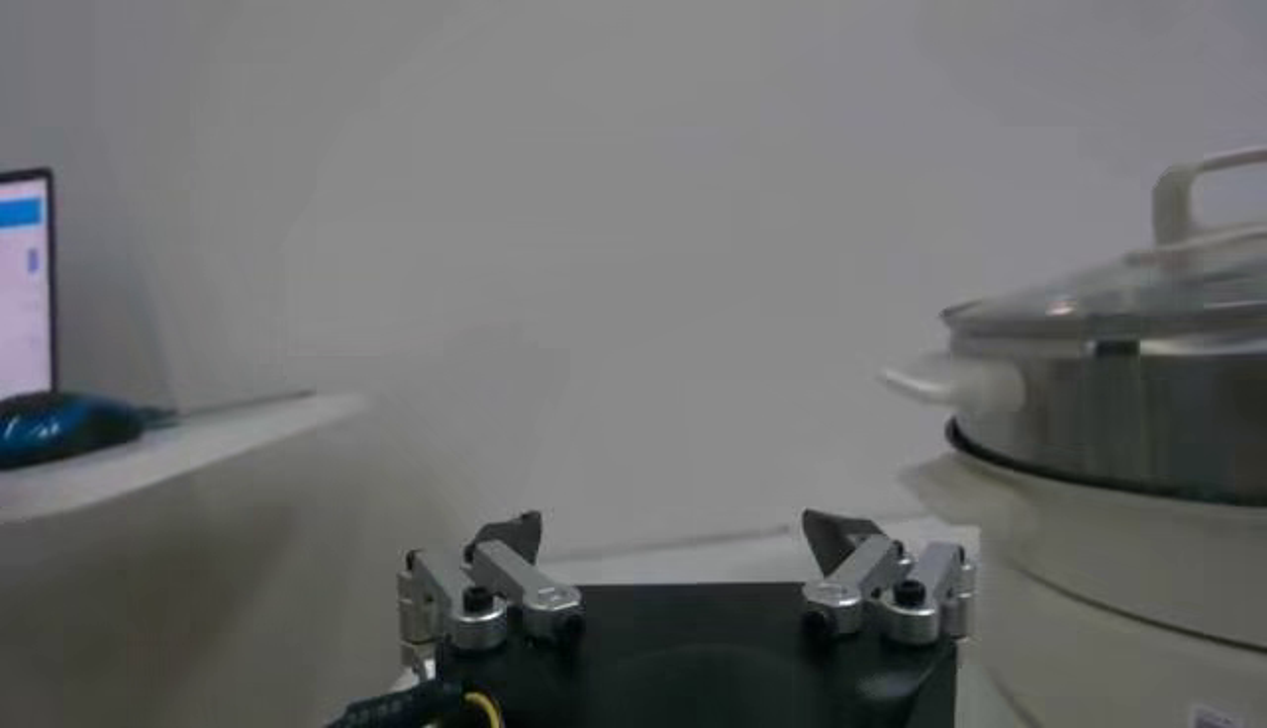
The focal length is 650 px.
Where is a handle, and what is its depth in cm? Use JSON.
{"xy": [974, 384], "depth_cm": 30.6}
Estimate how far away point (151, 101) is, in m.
0.646
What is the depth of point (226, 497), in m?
0.685
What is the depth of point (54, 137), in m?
0.652
